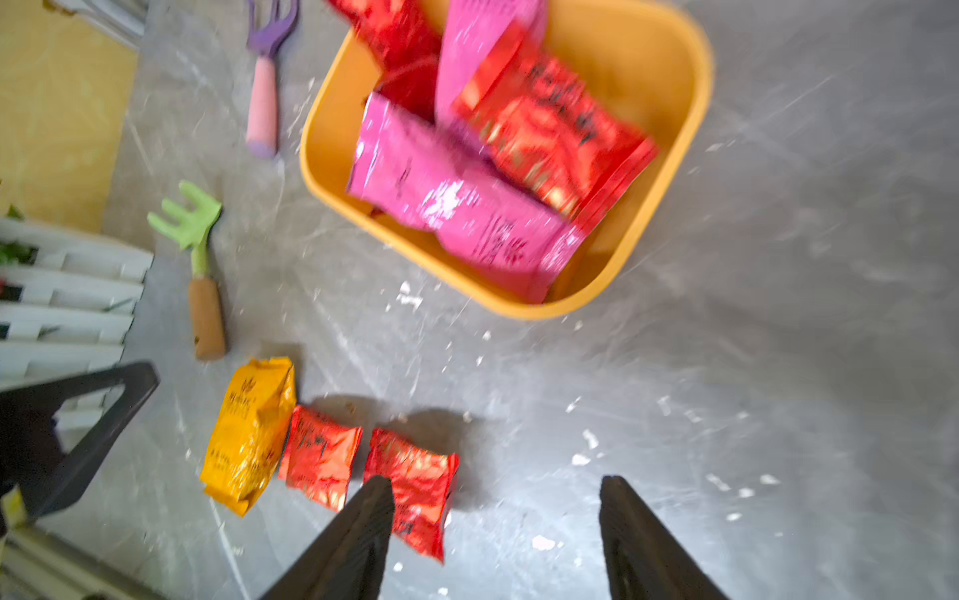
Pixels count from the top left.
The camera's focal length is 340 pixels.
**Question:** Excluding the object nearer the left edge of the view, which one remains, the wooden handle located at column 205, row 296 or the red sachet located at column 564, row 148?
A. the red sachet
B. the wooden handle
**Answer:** A.

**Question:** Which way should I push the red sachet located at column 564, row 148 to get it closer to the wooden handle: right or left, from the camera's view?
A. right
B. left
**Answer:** B.

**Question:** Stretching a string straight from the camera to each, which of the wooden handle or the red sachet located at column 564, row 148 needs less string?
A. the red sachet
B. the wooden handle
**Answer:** A.

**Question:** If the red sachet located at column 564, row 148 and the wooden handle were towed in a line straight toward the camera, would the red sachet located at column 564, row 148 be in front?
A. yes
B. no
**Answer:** A.

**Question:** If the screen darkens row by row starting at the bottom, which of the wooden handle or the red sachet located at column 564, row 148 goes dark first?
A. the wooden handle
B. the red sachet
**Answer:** A.

